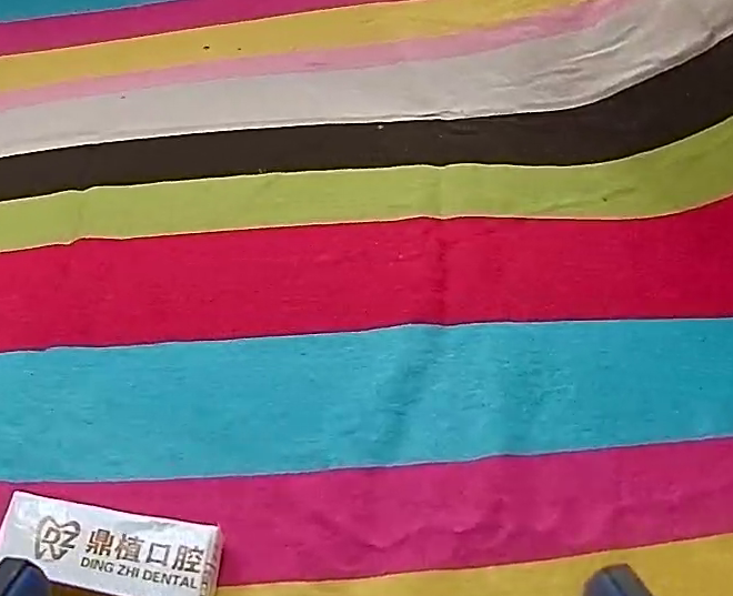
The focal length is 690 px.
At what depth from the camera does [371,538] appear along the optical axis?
229mm

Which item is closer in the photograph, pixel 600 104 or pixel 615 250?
pixel 615 250

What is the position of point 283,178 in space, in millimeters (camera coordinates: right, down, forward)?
(-43, -64, 358)

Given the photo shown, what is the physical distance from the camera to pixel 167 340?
285mm

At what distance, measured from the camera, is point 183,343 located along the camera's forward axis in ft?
0.93

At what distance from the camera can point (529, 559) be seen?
225mm

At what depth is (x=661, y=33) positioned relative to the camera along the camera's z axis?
37.3 centimetres

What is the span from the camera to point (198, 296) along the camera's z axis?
0.990 feet

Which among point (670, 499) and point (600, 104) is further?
point (600, 104)

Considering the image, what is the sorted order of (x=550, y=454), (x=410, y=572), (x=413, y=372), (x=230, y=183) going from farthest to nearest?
(x=230, y=183), (x=413, y=372), (x=550, y=454), (x=410, y=572)

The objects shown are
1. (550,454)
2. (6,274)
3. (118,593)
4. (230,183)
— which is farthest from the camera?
(230,183)

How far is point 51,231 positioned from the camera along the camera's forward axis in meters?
0.33

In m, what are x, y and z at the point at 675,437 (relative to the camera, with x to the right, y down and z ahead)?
(0.129, 0.055, 0.259)

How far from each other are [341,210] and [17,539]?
216 millimetres

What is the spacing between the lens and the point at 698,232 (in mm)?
333

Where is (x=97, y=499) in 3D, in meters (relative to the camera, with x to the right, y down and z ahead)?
(-0.101, 0.074, 0.234)

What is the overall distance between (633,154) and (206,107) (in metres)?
0.25

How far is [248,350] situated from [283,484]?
6.4 cm

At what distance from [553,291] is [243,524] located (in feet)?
0.57

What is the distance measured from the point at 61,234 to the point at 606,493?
0.935 ft

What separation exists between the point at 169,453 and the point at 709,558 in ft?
0.70

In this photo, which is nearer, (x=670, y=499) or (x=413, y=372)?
(x=670, y=499)

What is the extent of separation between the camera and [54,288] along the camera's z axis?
30.4 centimetres
